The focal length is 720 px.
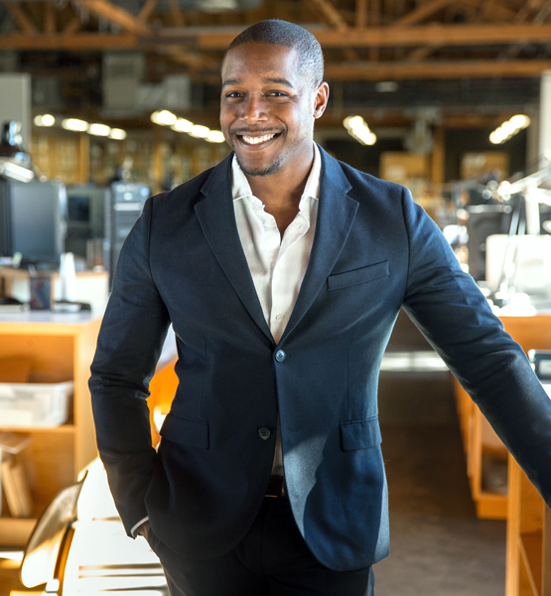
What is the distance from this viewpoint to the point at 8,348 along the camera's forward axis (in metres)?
3.31

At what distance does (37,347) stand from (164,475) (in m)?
2.21

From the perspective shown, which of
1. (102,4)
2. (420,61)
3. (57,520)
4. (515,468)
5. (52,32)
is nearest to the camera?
(57,520)

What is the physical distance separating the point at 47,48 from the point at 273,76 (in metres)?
11.2

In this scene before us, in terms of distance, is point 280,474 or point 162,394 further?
point 162,394

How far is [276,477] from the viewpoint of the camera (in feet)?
4.13

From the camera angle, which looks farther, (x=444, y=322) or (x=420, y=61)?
(x=420, y=61)

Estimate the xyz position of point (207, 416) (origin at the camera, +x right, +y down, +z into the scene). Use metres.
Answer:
(-0.12, 0.20, 1.22)

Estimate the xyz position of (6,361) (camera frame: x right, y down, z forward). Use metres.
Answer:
(-1.22, 0.29, 3.25)

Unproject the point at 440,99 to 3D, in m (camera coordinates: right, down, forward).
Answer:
(3.32, -3.99, 14.41)

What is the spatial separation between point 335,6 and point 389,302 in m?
11.9

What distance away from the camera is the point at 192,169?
2195cm

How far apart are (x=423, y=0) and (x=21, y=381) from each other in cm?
993

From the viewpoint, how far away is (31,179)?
564 centimetres

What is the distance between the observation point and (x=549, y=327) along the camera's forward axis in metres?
3.31

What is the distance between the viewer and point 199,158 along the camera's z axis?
72.4 ft

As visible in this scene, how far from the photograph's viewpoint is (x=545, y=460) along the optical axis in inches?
43.3

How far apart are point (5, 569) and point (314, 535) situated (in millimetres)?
1295

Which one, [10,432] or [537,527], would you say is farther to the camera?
[10,432]

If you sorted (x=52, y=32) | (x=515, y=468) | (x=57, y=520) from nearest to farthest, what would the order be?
(x=57, y=520), (x=515, y=468), (x=52, y=32)

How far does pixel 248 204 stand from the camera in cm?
129

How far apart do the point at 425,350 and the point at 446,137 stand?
49.4 ft

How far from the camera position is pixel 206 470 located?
124cm
